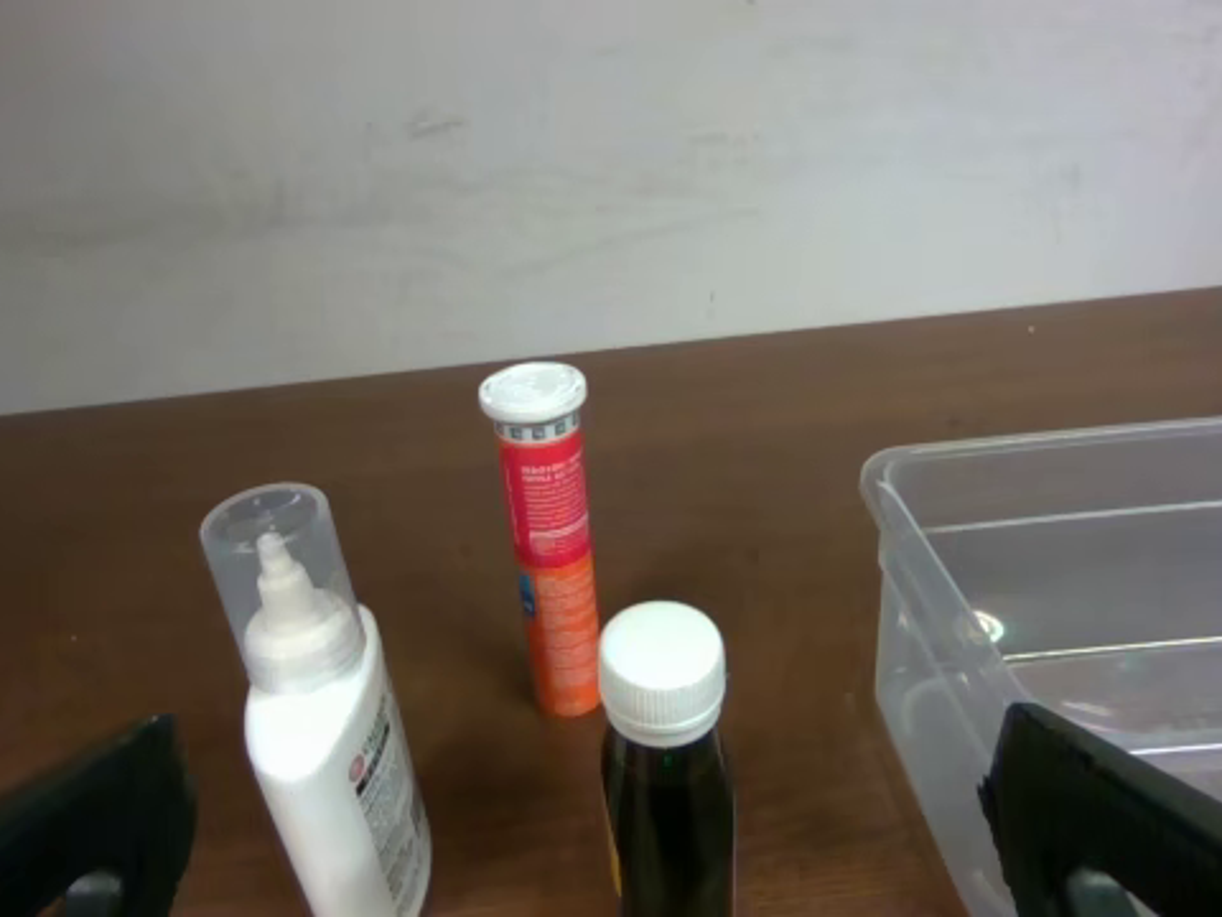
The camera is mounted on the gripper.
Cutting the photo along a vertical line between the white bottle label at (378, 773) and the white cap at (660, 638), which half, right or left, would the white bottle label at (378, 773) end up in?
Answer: left
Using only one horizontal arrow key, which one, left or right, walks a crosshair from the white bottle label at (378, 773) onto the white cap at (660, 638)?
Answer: right
